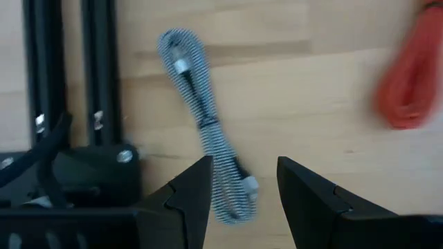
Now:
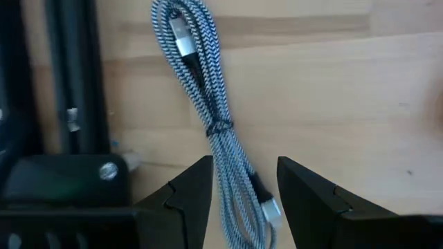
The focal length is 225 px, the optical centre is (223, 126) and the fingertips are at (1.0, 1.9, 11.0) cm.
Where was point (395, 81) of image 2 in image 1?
[334, 85]
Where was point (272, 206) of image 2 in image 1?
[249, 179]
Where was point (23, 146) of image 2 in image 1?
[61, 141]
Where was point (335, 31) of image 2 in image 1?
[288, 52]
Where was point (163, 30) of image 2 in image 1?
[166, 55]
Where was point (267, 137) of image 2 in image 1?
[246, 130]
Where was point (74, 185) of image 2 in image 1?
[99, 166]
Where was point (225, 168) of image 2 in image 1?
[214, 154]
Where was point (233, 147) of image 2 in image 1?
[219, 136]
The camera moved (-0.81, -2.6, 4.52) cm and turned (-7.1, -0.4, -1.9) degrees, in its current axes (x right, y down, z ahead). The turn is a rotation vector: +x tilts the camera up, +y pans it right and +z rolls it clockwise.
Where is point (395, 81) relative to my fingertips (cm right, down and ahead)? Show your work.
In image 1: (334, 85)
Lens distortion: small
With the camera's turn undone = (334, 85) rotated by (7.1, 0.4, 1.9) degrees = (341, 59)
Parallax in x = 341 − 395 = -54 px
Pixels from centre = 341 − 223 = 118 px
Depth = (focal length × move right − pixels from centre × move ahead) ÷ parallax = (225 × (-0.81) − 118 × 4.52) ÷ (-54) = (-182.25 − 533.36) ÷ (-54) = -715.61 ÷ (-54) = 13.3 cm
Right of the camera = (x − centre x) × depth ÷ focal length = (395 − 223) × 13.3 ÷ 225 = 10.2 cm
Down from the camera = (y − centre y) × depth ÷ focal length = (81 − 126) × 13.3 ÷ 225 = -2.7 cm
Offset = (right, down, depth) − fingertips = (10.2, -2.7, 13.3) − (1.0, 1.9, 11.0) = (9.2, -4.6, 2.3) cm
If I closed now, would that point be between the fingertips? no
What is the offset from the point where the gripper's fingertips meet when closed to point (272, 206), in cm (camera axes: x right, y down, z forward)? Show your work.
In image 1: (249, 179)
Lens distortion: small
With the camera's turn undone = (249, 179) rotated by (7.1, 0.4, 1.9) degrees = (249, 151)
Parallax in y = 151 − 206 = -55 px
Pixels from centre = 151 − 126 = 25 px
Depth = (focal length × move down − pixels from centre × move ahead) ÷ parallax = (225 × (-2.6) − 25 × 4.52) ÷ (-55) = (-585 − 113) ÷ (-55) = -698 ÷ (-55) = 12.7 cm
Right of the camera = (x − centre x) × depth ÷ focal length = (272 − 223) × 12.7 ÷ 225 = 2.8 cm
Down from the camera = (y − centre y) × depth ÷ focal length = (206 − 126) × 12.7 ÷ 225 = 4.5 cm
Offset = (right, down, depth) − fingertips = (2.8, 4.5, 12.7) − (1.0, 1.9, 11.0) = (1.8, 2.6, 1.7) cm
If I closed now, would that point be between the fingertips? no
